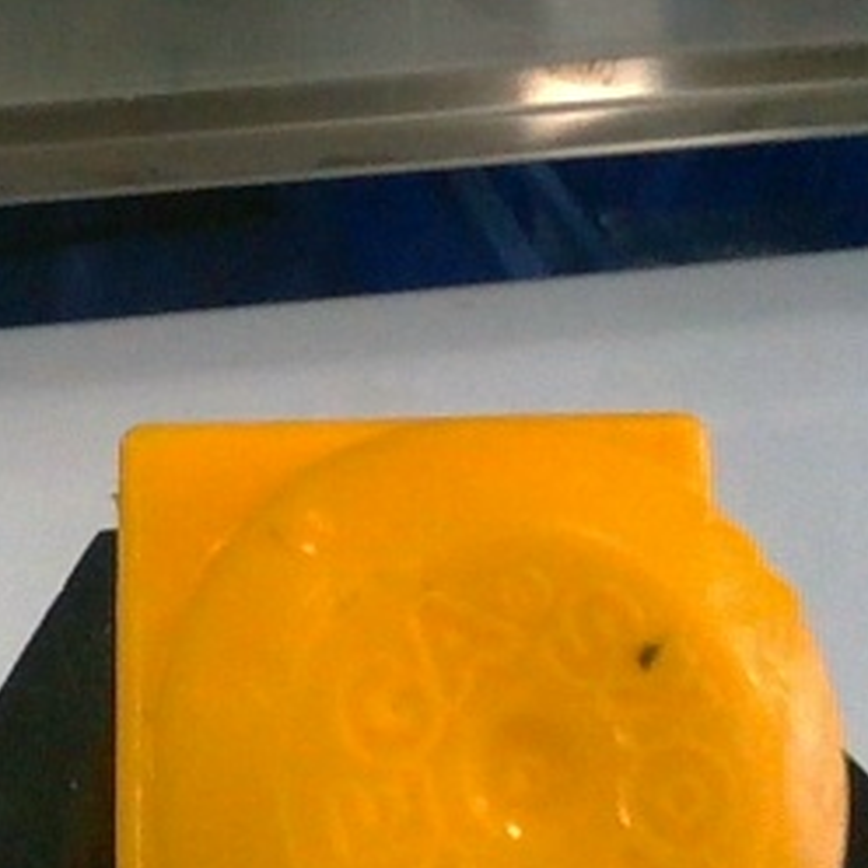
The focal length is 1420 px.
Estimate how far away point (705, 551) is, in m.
0.066
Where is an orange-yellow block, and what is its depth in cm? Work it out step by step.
Location: (460, 764)
Edge pixels: (124, 749), (841, 749)
Span in the image = 841 − 124 = 717 px
Actual span ≈ 3.4 cm
Depth = focal length × actual span / span in the image = 1420 × 3.4 / 717 = 6.7 cm
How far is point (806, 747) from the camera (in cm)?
6.3
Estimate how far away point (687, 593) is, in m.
0.065
